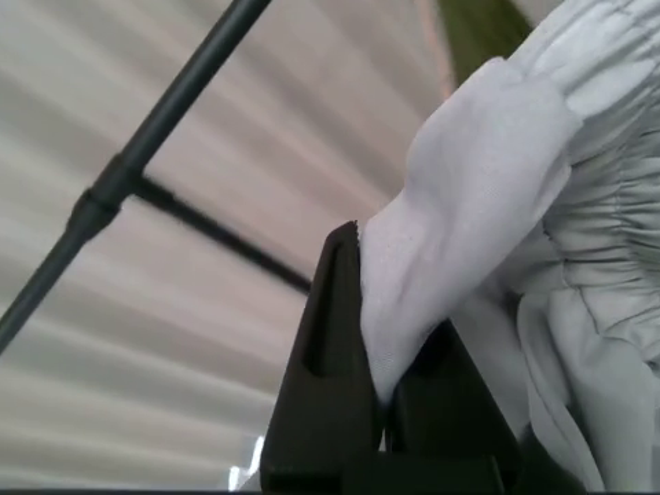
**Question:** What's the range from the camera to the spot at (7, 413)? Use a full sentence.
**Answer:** The spot at (7, 413) lies at roughly 1.165 m from the camera.

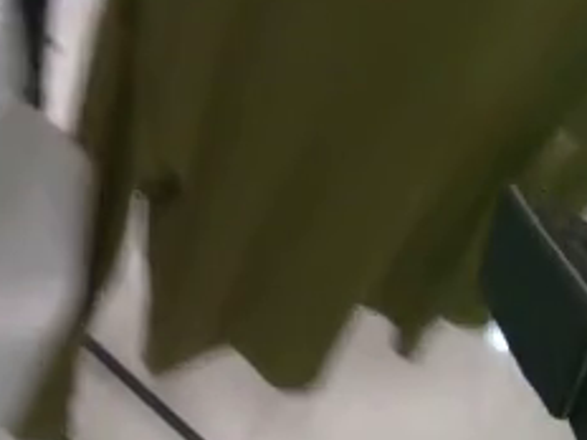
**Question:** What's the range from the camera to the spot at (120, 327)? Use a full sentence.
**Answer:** The spot at (120, 327) lies at roughly 1.317 m from the camera.

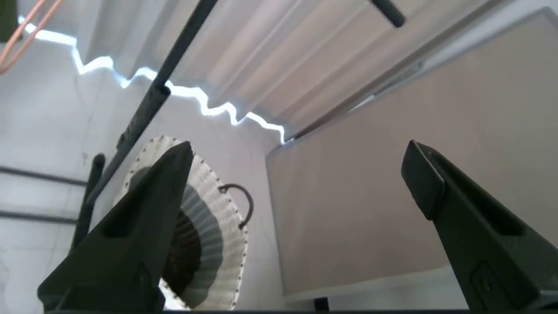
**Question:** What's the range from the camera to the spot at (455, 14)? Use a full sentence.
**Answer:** The spot at (455, 14) lies at roughly 1.135 m from the camera.

